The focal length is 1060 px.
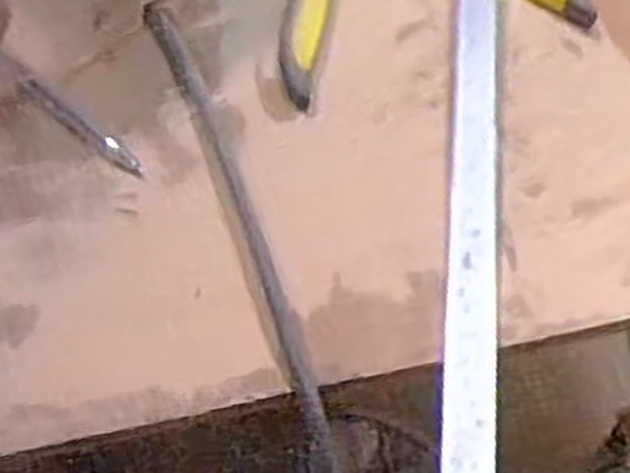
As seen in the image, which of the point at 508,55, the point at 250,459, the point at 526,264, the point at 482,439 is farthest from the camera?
the point at 250,459

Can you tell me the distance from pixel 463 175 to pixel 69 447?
177 mm

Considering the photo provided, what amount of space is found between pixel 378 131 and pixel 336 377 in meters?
0.11

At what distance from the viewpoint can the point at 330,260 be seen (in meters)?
0.39

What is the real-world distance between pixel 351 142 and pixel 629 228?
10.9 centimetres

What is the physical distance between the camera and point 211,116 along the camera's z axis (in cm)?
41.8

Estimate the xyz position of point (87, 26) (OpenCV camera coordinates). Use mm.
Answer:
(-92, -85, 426)

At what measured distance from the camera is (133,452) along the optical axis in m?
0.42

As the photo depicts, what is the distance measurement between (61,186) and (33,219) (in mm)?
17

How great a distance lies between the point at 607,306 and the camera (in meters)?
0.39

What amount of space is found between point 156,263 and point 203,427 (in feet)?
0.37

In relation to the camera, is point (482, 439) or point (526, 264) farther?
point (526, 264)

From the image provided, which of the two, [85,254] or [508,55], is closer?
[85,254]

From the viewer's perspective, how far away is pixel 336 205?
0.41 m

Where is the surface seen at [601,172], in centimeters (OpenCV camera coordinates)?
(11.0, -2.5, 41.7)

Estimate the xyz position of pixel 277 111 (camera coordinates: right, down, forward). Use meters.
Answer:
(-0.015, -0.050, 0.424)

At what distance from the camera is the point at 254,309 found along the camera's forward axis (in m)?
0.38

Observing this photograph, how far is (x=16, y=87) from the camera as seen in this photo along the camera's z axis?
42.4cm

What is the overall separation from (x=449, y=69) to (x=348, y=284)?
0.361ft

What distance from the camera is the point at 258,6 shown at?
17.87 inches

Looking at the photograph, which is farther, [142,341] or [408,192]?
[408,192]

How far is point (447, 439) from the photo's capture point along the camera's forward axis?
35.7 cm

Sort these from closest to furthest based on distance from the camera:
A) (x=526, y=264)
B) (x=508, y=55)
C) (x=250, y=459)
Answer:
(x=526, y=264) < (x=508, y=55) < (x=250, y=459)
